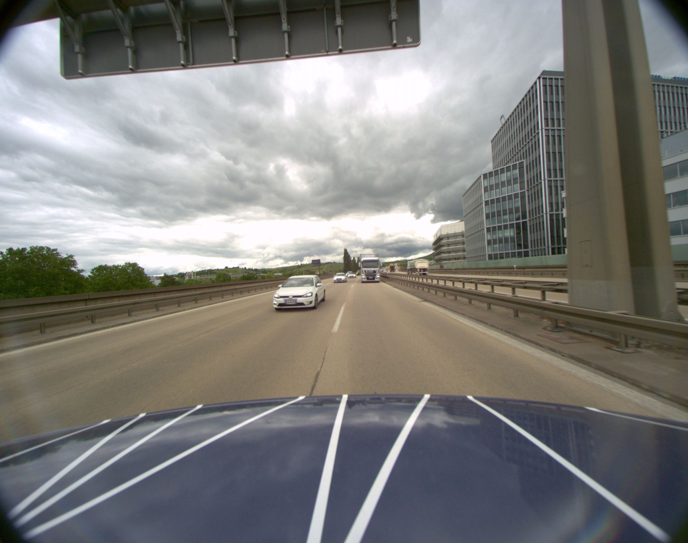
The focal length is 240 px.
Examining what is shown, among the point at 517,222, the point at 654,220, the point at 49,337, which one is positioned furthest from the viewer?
the point at 517,222

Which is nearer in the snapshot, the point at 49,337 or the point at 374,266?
the point at 49,337

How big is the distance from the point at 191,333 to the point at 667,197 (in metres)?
10.9

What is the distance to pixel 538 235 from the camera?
212 ft

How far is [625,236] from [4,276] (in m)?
93.1

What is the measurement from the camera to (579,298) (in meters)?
4.71

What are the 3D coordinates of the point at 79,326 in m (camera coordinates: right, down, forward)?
(-9.27, 1.94, 8.53)

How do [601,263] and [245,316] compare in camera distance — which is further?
[245,316]

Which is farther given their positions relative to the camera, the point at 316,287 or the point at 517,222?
the point at 517,222

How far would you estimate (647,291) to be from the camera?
4.14m

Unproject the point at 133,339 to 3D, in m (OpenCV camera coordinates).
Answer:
(-5.95, 1.91, 6.86)

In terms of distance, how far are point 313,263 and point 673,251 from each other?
55.3 m

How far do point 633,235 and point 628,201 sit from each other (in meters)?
0.62

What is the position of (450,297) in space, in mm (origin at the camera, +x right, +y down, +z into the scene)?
(5286, 1307, 11978)

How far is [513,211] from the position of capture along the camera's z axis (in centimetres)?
7097

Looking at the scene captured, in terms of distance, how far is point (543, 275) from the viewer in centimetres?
2461

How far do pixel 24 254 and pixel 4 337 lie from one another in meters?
78.9

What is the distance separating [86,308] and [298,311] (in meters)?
7.68

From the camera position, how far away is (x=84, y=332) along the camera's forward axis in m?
7.62

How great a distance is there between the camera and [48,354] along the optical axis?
5740mm

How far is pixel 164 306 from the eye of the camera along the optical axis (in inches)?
494

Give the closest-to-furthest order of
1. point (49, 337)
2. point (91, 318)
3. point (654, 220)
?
point (654, 220) → point (49, 337) → point (91, 318)

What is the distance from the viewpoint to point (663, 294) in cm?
398
